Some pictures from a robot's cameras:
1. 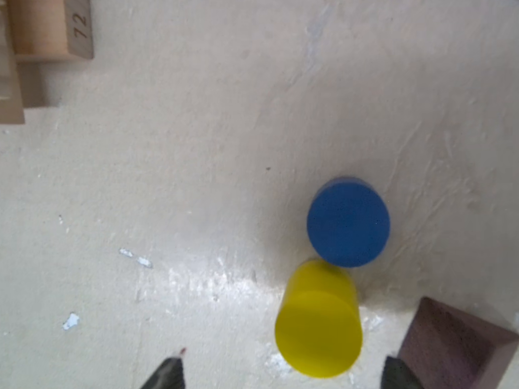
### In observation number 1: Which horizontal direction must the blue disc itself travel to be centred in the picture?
Left

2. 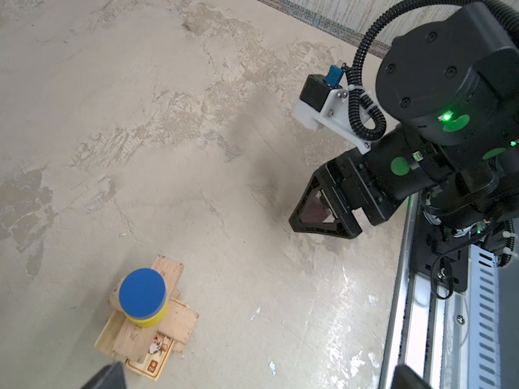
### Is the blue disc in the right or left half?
Left

